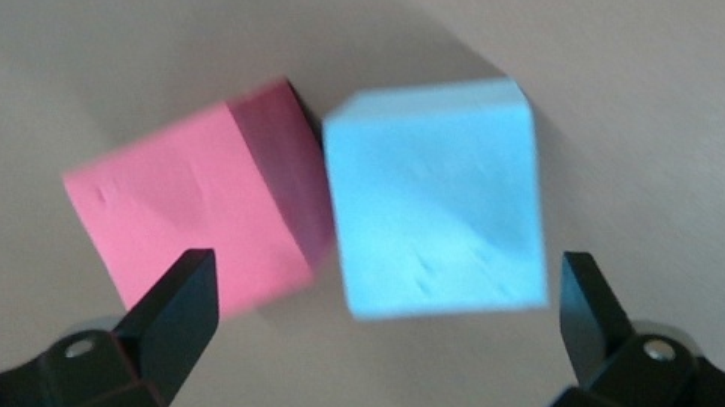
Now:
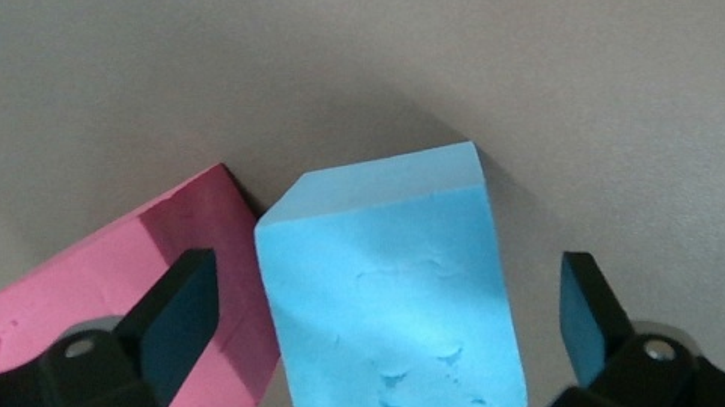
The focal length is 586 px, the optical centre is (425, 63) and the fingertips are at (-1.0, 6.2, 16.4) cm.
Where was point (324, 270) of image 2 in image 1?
[381, 168]
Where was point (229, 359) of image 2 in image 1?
[294, 238]
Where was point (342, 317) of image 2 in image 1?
[393, 210]
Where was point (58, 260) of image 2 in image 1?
[156, 138]
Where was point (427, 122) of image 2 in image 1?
[472, 58]
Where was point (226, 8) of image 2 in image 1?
out of view
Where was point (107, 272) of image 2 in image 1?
[200, 151]
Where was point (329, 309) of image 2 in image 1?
[382, 203]
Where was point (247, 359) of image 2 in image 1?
[306, 242]
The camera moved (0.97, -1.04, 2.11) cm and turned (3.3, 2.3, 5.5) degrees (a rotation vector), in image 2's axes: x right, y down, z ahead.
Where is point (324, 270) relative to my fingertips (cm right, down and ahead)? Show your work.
In image 1: (381, 168)
Lens distortion: small
Corrected for the turn = (381, 168) rotated by (-3.3, -2.3, -5.5) degrees = (369, 209)
Disparity in y = 209 − 270 = -61 px
Pixels from centre = 209 − 63 = 146 px
Depth = (focal length × move down − pixels from centre × move ahead) ÷ disparity = (586 × (-1.04) − 146 × 2.11) ÷ (-61) = (-609.44 − 308.06) ÷ (-61) = -917.5 ÷ (-61) = 15.0 cm
Right of the camera = (x − centre x) × depth ÷ focal length = (324 − 425) × 15.0 ÷ 586 = -2.6 cm
Down from the camera = (y − centre y) × depth ÷ focal length = (270 − 63) × 15.0 ÷ 586 = 5.3 cm
From the fingertips = (right, down, depth) − fingertips = (-2.6, 5.3, 15.0) − (-1.0, 6.2, 16.4) = (-1.6, -0.9, -1.4) cm
If I closed now, would that point be between the fingertips? maybe
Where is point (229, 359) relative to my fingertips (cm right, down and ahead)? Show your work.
In image 1: (294, 238)
Lens distortion: small
Corrected for the turn = (294, 238) rotated by (-3.3, -2.3, -5.5) degrees = (286, 291)
Disparity in y = 291 − 359 = -68 px
Pixels from centre = 291 − 63 = 228 px
Depth = (focal length × move down − pixels from centre × move ahead) ÷ disparity = (586 × (-1.04) − 228 × 2.11) ÷ (-68) = (-609.44 − 481.08) ÷ (-68) = -1090.52 ÷ (-68) = 16.0 cm
Right of the camera = (x − centre x) × depth ÷ focal length = (229 − 425) × 16.0 ÷ 586 = -5.4 cm
Down from the camera = (y − centre y) × depth ÷ focal length = (359 − 63) × 16.0 ÷ 586 = 8.1 cm
From the fingertips = (right, down, depth) − fingertips = (-5.4, 8.1, 16.0) − (-1.0, 6.2, 16.4) = (-4.4, 1.9, -0.4) cm
If I closed now, would that point be between the fingertips? no
